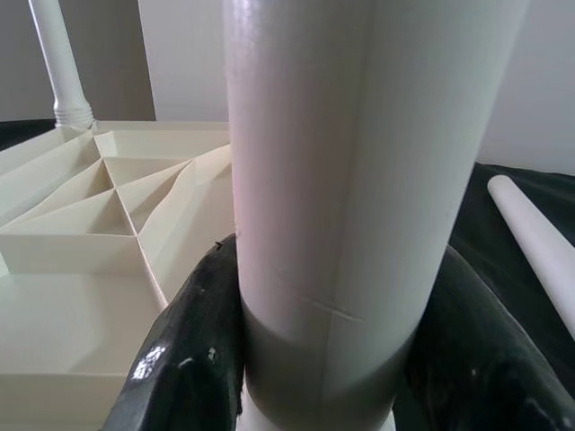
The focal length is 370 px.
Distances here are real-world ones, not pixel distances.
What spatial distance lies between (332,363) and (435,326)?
0.018m

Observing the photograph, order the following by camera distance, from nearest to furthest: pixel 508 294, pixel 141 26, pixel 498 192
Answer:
pixel 508 294, pixel 498 192, pixel 141 26

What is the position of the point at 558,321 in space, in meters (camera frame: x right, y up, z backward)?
(0.195, -0.081, -0.261)

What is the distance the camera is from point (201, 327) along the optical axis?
0.058m

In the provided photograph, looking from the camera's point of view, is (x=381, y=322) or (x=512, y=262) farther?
(x=512, y=262)

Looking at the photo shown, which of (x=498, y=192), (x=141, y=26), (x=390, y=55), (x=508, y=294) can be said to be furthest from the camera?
(x=141, y=26)

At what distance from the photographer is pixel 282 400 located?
0.222 feet

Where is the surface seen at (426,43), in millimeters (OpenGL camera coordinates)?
(19, 23, -50)

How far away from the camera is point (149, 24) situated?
601 millimetres

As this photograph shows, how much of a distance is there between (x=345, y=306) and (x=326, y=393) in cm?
2.0

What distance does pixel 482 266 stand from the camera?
0.317 meters

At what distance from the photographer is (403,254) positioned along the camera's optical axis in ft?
0.178

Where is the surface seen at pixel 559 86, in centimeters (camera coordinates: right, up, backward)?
(31.3, 14.1, -41.7)

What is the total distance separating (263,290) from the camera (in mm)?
60

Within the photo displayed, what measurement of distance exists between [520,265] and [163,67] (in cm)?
59.6

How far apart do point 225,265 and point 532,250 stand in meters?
0.351

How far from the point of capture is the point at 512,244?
1.155ft

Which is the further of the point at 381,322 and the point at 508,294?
the point at 508,294

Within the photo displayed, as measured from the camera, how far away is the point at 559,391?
0.055 m

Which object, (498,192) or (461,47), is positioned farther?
(498,192)

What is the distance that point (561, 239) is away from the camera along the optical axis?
333 millimetres

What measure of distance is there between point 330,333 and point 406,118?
0.116 feet
